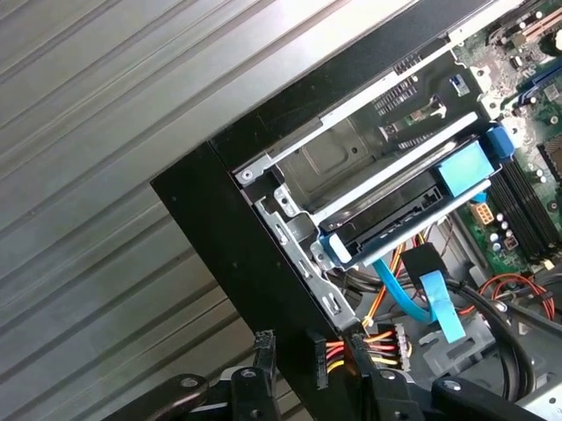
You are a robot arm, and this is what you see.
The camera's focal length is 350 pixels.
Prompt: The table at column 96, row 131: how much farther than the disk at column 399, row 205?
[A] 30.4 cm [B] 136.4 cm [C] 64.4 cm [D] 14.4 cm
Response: D

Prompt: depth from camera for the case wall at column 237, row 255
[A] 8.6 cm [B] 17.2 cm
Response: B

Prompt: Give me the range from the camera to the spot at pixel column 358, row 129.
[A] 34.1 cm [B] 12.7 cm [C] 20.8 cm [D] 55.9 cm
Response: A

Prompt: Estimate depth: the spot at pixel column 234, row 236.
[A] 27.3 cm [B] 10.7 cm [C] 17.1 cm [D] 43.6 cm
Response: C

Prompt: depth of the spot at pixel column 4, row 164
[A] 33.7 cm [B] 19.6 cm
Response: A

